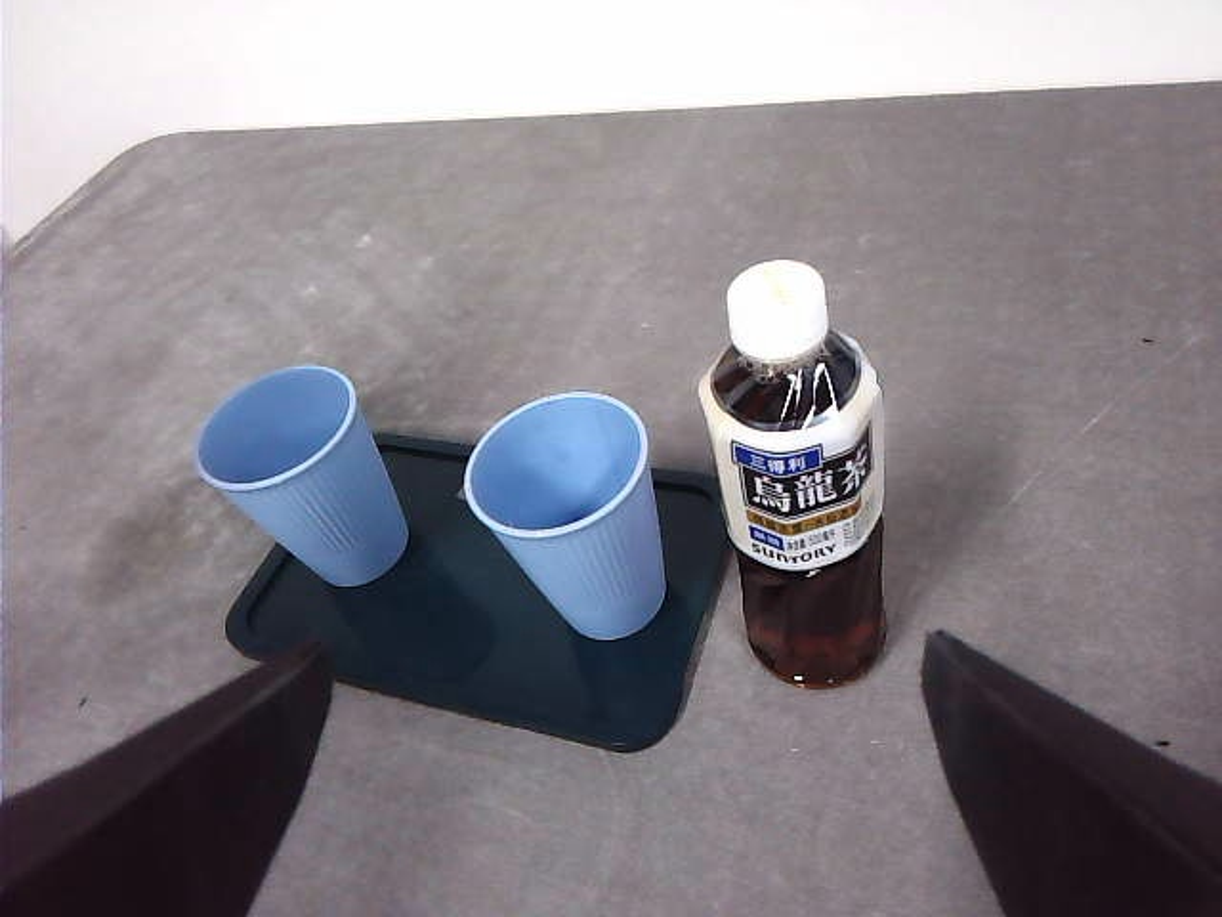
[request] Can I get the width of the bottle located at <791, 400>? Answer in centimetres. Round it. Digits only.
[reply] 6
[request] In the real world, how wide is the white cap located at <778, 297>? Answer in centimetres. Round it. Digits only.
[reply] 3
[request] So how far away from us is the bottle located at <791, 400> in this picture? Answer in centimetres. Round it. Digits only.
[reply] 28
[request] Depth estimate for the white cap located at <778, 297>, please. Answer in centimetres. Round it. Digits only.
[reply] 27
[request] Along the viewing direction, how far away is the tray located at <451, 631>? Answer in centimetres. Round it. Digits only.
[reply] 45
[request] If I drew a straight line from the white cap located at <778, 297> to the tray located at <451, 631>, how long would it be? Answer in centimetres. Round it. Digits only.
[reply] 27
